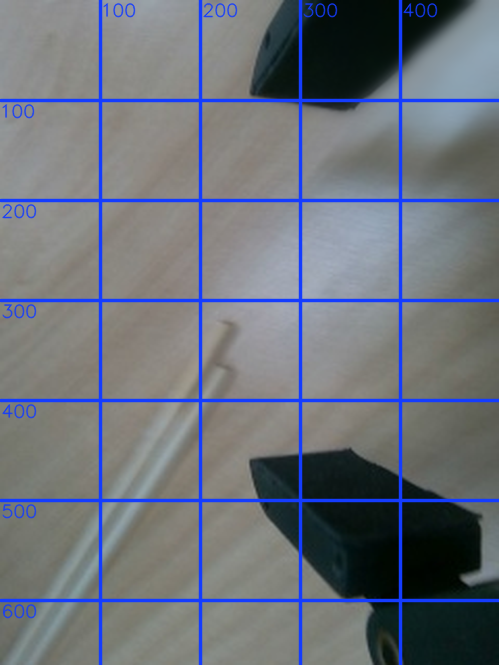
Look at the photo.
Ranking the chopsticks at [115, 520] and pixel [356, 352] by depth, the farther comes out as the chopsticks at [115, 520].
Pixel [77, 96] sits 16 cm from the camera.
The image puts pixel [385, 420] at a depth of 12 cm.
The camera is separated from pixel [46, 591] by 17 cm.
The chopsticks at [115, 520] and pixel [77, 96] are 15 cm apart.
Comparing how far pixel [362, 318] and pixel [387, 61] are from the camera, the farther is pixel [362, 318].
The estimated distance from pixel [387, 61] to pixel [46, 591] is 20 cm.
